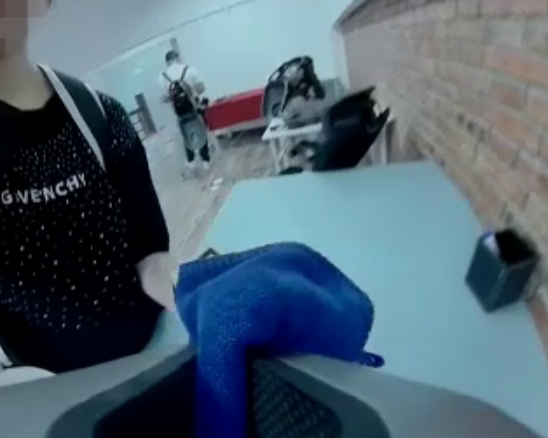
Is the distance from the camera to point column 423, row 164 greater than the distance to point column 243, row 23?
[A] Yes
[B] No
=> [B]
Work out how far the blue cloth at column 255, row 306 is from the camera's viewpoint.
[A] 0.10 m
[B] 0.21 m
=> [A]
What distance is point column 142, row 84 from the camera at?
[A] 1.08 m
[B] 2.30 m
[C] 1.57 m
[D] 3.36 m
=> [D]
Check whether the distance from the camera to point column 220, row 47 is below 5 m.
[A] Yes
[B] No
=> [A]
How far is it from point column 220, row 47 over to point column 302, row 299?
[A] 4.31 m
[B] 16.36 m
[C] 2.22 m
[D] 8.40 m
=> [A]
